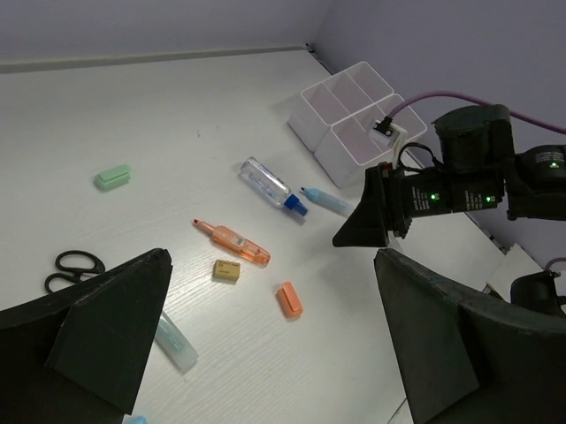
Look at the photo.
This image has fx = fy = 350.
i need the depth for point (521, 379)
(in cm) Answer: About 6.0 cm
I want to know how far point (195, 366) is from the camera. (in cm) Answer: About 37.8 cm
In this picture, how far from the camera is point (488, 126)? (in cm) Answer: About 35.1 cm
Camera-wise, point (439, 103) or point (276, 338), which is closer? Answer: Point (276, 338)
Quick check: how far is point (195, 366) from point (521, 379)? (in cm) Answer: About 37.2 cm
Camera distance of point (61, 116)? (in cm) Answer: About 49.2 cm
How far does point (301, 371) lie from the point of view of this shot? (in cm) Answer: About 42.1 cm
